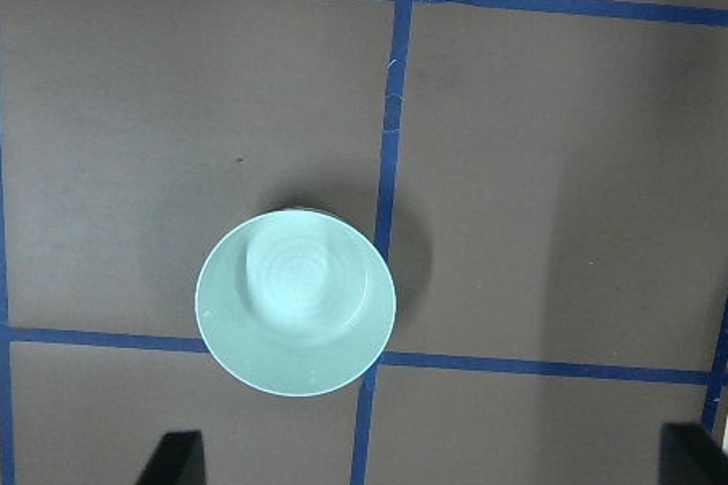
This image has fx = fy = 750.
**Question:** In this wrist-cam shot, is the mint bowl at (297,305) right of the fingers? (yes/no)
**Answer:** no

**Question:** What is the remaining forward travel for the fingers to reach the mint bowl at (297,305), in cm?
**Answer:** 32.5 centimeters

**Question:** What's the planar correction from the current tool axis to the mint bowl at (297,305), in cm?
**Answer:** left by 6.2 centimeters / down by 6.5 centimeters

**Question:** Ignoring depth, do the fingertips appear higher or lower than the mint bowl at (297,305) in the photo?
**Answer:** lower

